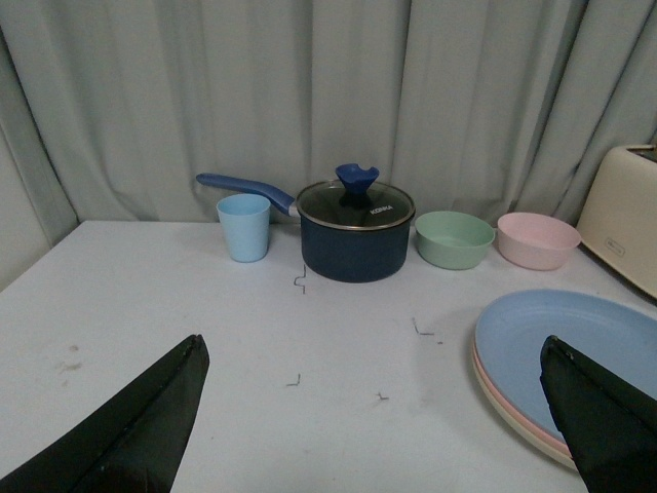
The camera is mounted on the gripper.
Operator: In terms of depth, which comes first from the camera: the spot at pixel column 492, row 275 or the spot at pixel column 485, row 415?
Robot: the spot at pixel column 485, row 415
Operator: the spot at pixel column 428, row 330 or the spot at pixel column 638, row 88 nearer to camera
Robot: the spot at pixel column 428, row 330
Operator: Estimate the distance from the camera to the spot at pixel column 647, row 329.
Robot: 45.0 centimetres
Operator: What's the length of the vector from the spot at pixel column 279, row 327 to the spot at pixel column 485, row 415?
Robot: 24.4 centimetres
